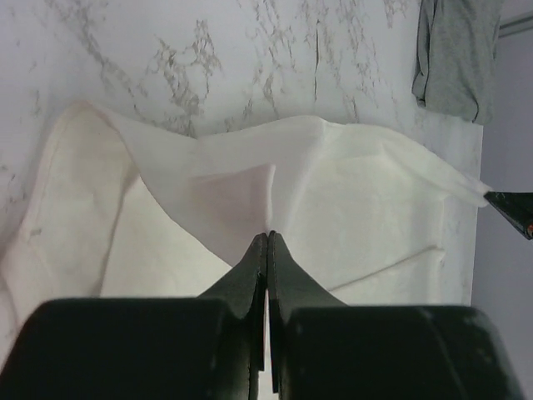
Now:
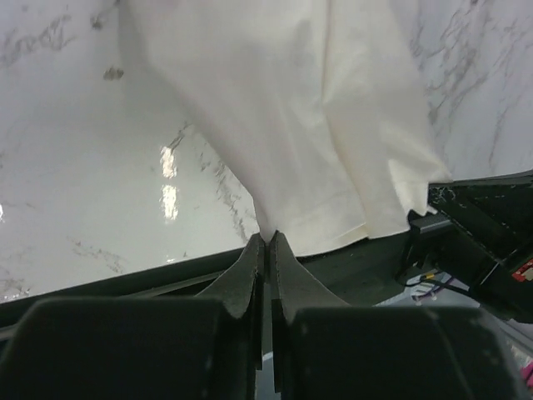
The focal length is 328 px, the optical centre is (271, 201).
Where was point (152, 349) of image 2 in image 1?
on the gripper
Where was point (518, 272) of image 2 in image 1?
moved
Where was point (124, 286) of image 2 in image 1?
out of view
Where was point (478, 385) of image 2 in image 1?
on the gripper
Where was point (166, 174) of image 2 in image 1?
out of view
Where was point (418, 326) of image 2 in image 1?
on the gripper
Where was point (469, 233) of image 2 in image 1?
moved
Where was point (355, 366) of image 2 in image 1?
on the gripper
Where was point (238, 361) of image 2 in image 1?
on the gripper
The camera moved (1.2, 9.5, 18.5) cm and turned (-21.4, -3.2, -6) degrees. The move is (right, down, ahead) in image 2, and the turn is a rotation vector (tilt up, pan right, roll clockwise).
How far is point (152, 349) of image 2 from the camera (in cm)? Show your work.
In image 1: it moves with the camera, so can't triangulate
Depth: about 3.1 cm
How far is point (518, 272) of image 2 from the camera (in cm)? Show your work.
In image 1: it moved, so can't triangulate
Depth: about 22.8 cm
